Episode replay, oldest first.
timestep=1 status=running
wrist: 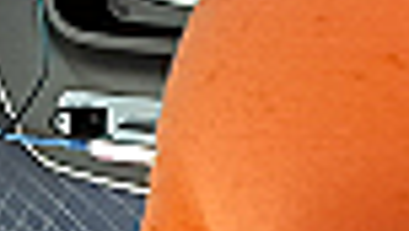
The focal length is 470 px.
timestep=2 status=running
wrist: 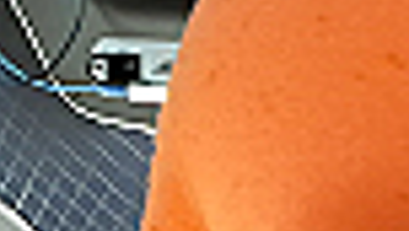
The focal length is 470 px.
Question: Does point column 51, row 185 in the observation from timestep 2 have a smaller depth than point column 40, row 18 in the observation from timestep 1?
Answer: Nope

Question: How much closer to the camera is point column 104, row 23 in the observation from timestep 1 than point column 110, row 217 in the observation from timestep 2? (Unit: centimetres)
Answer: 49.4cm

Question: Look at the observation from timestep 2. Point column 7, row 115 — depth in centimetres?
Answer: About 97.1cm

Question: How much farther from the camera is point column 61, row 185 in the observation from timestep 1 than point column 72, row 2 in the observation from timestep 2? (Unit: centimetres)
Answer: 43.9cm

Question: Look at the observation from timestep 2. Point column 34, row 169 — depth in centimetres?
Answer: About 98.0cm

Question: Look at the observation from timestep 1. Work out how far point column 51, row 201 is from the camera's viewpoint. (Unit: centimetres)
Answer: About 91.2cm

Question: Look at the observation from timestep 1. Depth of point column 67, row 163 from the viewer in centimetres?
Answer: About 46.2cm

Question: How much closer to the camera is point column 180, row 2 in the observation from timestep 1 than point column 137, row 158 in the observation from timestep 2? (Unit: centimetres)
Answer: 42.4cm

